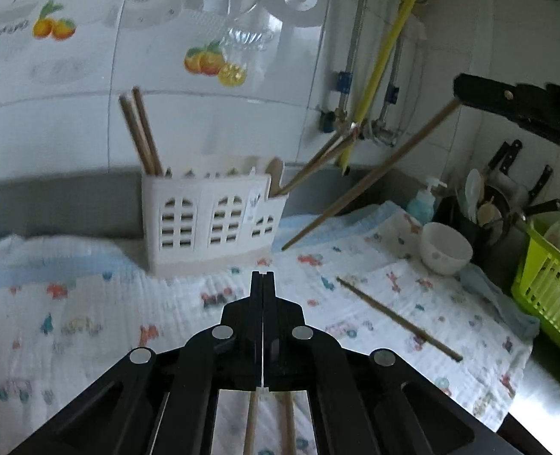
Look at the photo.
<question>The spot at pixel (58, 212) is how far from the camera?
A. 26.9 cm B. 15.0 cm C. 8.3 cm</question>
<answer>A</answer>
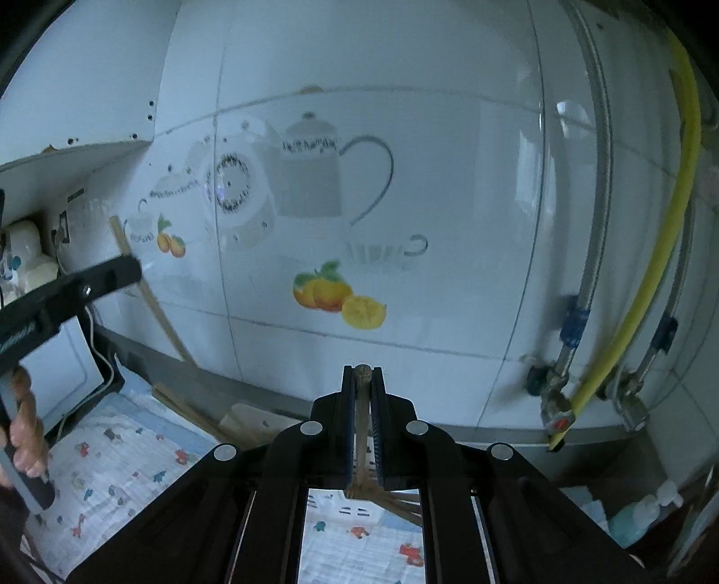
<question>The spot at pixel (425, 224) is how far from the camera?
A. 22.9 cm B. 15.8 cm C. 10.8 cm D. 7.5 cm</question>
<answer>A</answer>
